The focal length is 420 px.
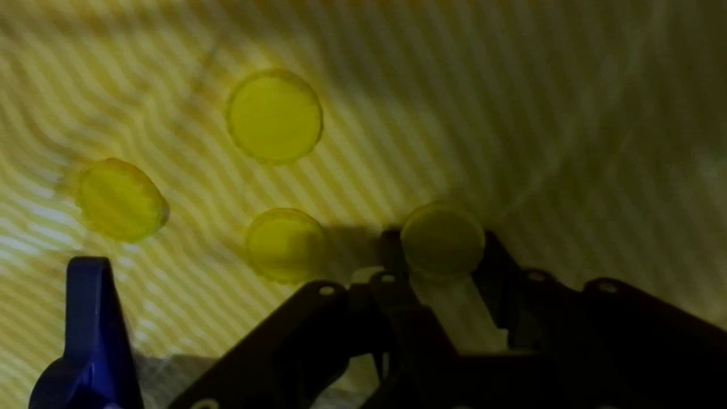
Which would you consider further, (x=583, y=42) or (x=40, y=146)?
(x=40, y=146)

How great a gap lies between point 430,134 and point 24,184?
14.7cm

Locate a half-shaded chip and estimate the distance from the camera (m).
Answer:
[285, 245], 0.165 m

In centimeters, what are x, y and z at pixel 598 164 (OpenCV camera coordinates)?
(7.9, -1.4, 14.1)

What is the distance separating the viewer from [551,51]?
0.416 feet

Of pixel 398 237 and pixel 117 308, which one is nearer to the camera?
pixel 398 237

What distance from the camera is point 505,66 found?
5.12 inches

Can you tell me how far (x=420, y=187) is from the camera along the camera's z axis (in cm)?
15.1

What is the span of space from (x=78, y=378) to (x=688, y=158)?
0.238m

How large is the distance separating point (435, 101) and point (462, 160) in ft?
0.075

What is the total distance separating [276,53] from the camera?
13.2 centimetres

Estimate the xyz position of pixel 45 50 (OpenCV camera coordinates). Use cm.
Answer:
(-10.0, -4.9, 13.1)

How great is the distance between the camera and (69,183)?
0.502ft

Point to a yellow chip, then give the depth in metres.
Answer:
(443, 237), 0.156 metres

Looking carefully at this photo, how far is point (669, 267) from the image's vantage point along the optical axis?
0.502 feet

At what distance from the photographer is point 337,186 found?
15.3cm

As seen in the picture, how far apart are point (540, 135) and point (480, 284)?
0.198 ft

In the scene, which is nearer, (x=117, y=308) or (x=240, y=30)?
(x=240, y=30)

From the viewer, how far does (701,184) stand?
0.137 metres
